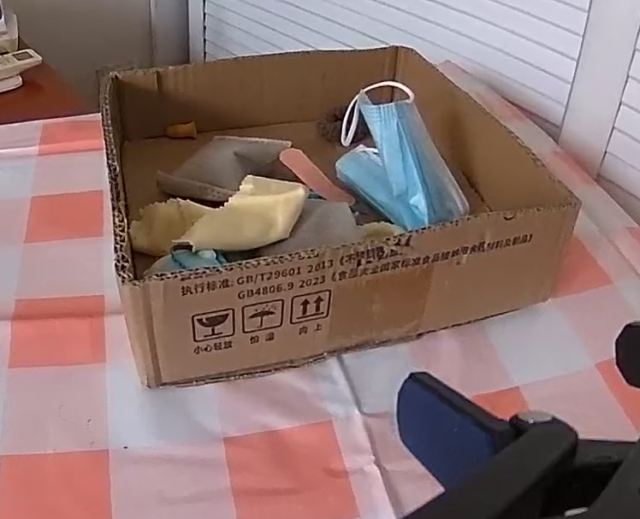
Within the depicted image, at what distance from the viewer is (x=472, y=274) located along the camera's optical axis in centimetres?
34.3

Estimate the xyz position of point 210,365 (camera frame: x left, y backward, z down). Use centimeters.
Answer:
(5.5, -32.1, 5.5)

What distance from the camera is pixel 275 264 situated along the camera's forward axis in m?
0.29

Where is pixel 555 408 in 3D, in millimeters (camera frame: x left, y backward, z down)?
(-135, -336, 83)

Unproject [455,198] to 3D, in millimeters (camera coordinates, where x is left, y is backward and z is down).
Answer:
(-91, -419, -39)

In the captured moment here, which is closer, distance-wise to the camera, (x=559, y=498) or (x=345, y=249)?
(x=559, y=498)

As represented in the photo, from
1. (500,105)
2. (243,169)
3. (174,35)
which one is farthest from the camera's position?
(174,35)

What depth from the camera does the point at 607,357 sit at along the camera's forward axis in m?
0.36

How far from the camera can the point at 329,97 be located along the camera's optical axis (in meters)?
0.53

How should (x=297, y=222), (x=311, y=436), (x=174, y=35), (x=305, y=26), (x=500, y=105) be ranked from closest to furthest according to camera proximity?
(x=311, y=436)
(x=297, y=222)
(x=500, y=105)
(x=305, y=26)
(x=174, y=35)

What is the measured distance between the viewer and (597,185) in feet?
1.70

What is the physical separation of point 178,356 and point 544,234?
0.21 metres

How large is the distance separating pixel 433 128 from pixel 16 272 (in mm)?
333

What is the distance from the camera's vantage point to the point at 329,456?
0.30 meters

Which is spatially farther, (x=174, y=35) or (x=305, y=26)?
(x=174, y=35)

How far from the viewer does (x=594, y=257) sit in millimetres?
438

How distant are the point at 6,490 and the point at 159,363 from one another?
100 mm

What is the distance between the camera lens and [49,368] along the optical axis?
0.32 m

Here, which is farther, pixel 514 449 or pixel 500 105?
pixel 500 105

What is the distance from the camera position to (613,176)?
1.821ft

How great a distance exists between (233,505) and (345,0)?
0.69 m

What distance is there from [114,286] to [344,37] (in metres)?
0.57

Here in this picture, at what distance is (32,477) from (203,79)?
32.8 cm
